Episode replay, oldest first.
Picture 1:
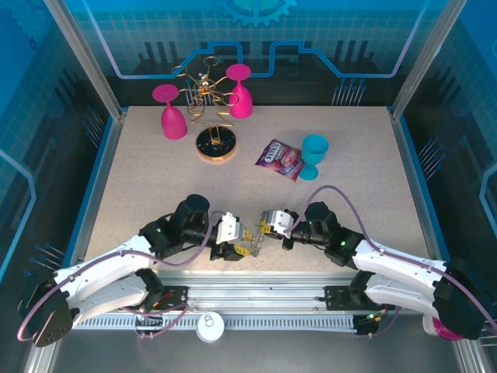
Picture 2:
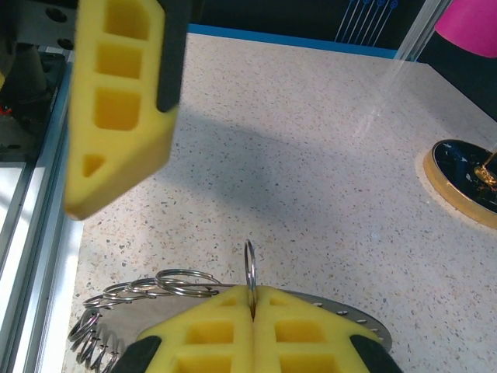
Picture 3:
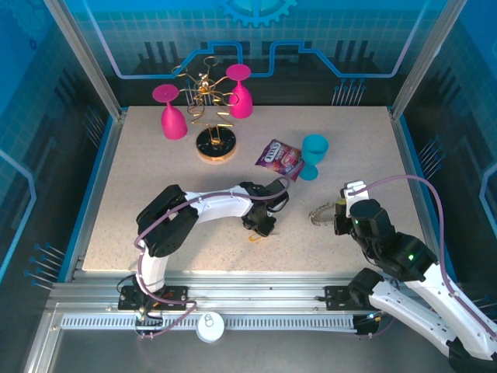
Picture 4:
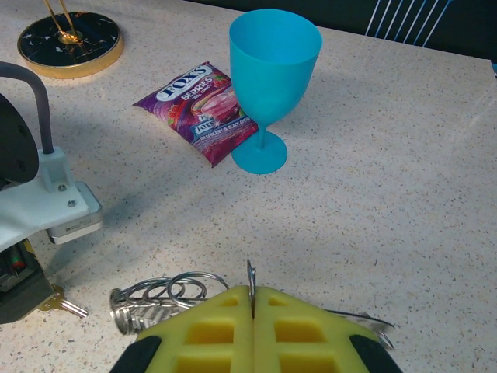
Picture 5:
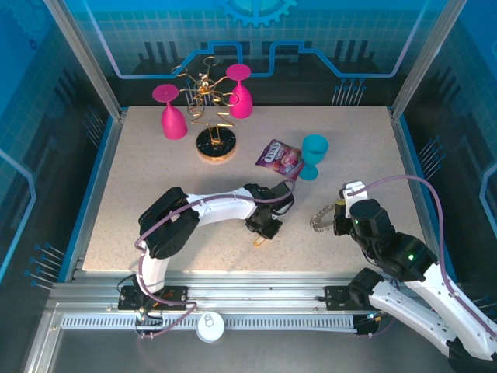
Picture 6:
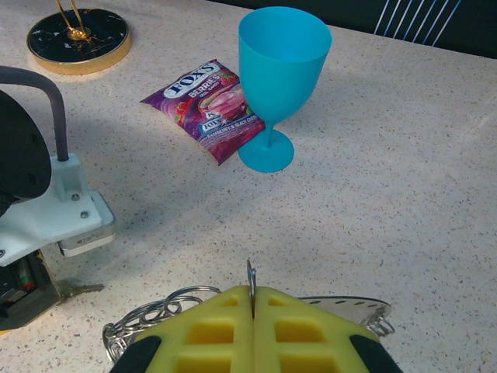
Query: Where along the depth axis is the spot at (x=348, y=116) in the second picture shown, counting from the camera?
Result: 47.8 centimeters
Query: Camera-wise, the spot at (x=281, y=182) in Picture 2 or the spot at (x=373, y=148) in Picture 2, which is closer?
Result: the spot at (x=281, y=182) in Picture 2
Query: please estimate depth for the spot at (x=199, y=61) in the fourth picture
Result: 50.4 centimeters
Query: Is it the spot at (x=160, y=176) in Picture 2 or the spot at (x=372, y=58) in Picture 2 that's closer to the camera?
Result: the spot at (x=160, y=176) in Picture 2
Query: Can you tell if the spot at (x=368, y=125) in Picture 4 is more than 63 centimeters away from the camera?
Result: no
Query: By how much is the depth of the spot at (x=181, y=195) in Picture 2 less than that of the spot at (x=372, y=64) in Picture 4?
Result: 22.6 centimeters
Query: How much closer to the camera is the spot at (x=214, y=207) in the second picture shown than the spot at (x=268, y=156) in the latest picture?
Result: 9.7 centimeters
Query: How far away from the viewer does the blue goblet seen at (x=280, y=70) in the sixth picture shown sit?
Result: 25.3 centimeters
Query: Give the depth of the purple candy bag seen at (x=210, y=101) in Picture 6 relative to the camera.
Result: 40.5 centimeters
